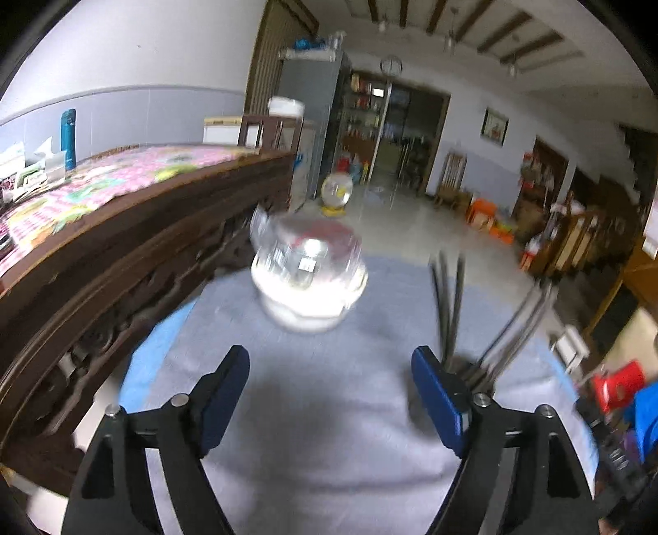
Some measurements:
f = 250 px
Q: Find the distance between the sticks @ column 445, row 304 and the camera. Answer in a sentence.
A: The camera's distance to the sticks @ column 445, row 304 comes out to 216mm.
